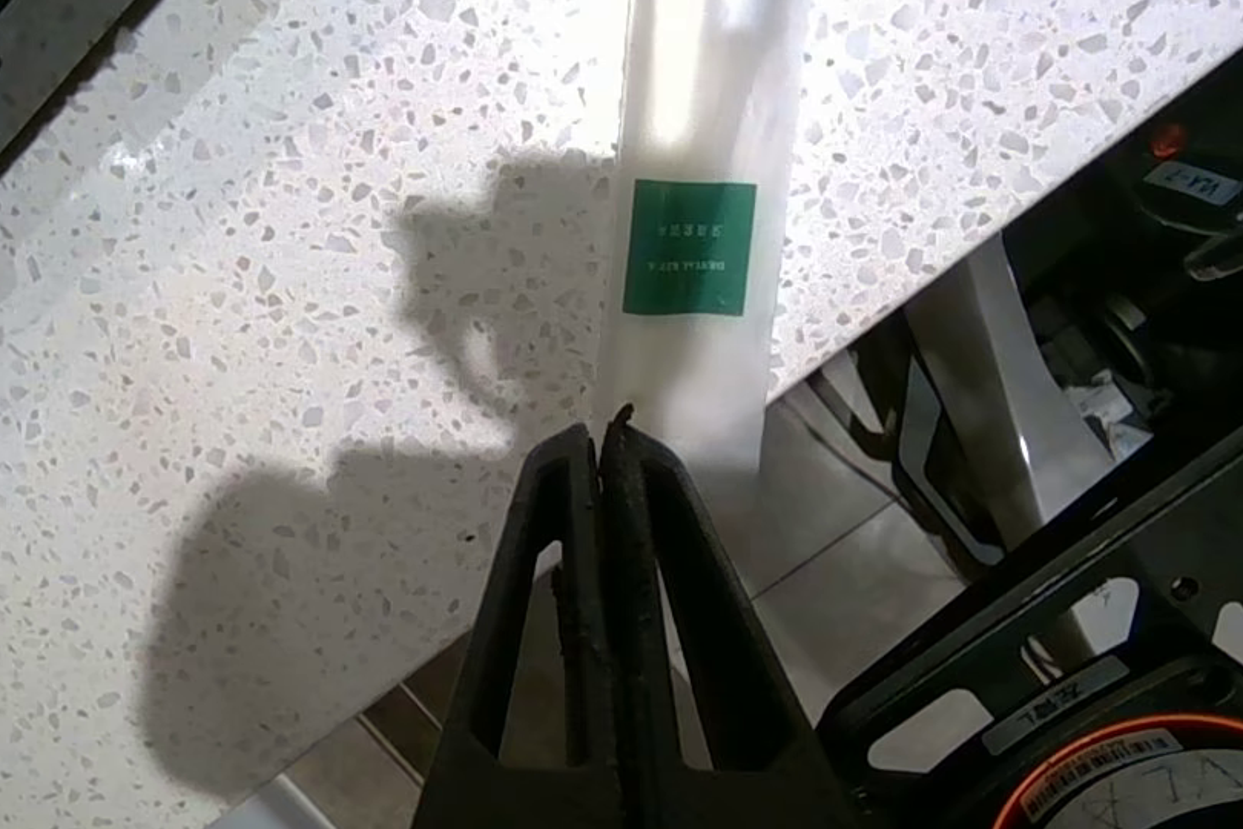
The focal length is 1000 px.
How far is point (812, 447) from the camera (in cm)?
107.3
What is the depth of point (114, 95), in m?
0.23
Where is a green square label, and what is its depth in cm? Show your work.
Pixel: (689, 215)
Edges: (683, 314), (695, 182)
Size in pixels = √((695 - 683)² + (314 - 182)²) = 133 px
Physical size ≈ 2.7 cm
Distance from the camera = focal length × physical size / size in pixels = 1000 × 2.7 / 133 = 20.3 cm
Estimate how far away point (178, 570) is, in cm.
25.9
